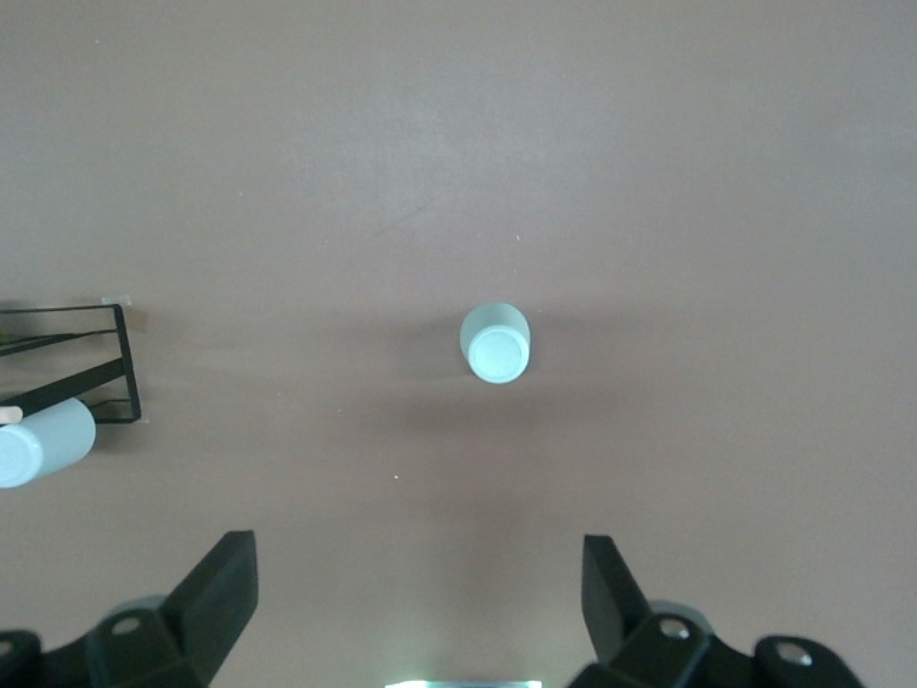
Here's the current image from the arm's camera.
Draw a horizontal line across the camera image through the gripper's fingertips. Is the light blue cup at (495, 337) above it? yes
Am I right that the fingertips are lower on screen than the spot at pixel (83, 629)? no
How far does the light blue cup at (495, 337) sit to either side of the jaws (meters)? 0.044 right
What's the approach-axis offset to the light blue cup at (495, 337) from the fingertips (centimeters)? 34.1
